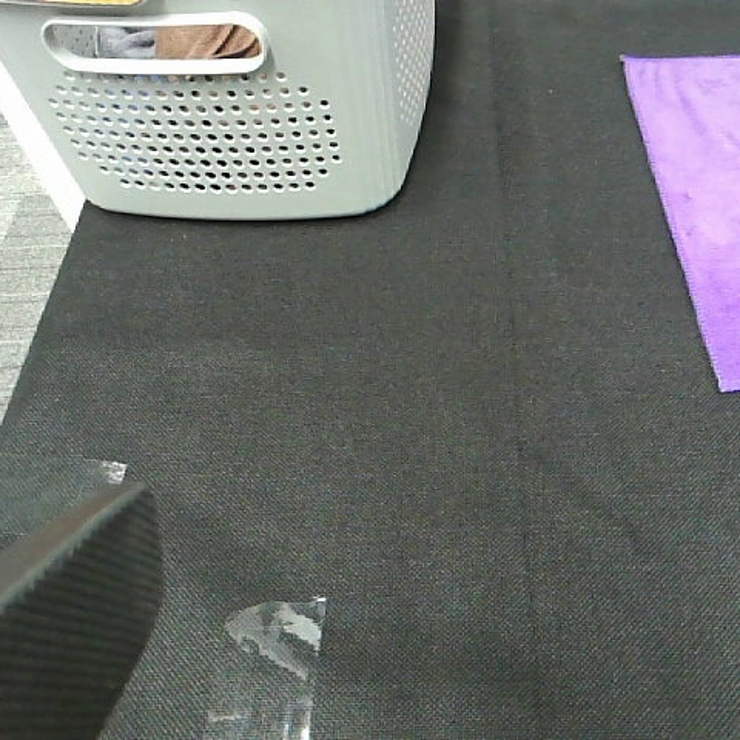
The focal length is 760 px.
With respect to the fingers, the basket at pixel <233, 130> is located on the left.
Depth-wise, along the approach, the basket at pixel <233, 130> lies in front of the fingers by 33.4 centimetres.
